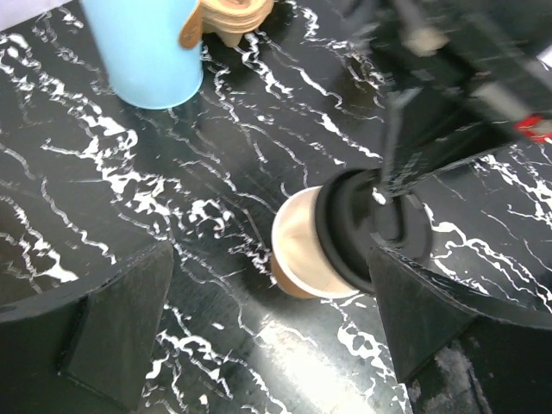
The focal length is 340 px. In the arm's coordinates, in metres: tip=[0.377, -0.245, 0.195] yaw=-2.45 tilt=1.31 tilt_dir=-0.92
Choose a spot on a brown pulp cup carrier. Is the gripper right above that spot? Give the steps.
Brown pulp cup carrier: at (230, 19)
Spot straight below the gripper: (240, 313)
Error right in the picture: about -0.035 m
Error up in the picture: about 0.308 m
Picture right, in the arm's axes = (cos(yaw), sin(yaw)) = (cos(-2.45), sin(-2.45)) = (-0.770, -0.638)
Picture up, in the arm's axes = (-sin(yaw), cos(yaw)) = (0.638, -0.770)
Move = error right * picture right + error up * picture up = -0.035 * (-0.770, -0.638) + 0.308 * (0.638, -0.770) = (0.223, -0.215) m
Goal = tip + move = (0.377, -0.245) + (0.223, -0.215) = (0.600, -0.460) m
Length of the move = sqrt(0.223^2 + (-0.215)^2) = 0.310 m
Lined up (within 0.02 m)? 0.310 >= 0.02, so no
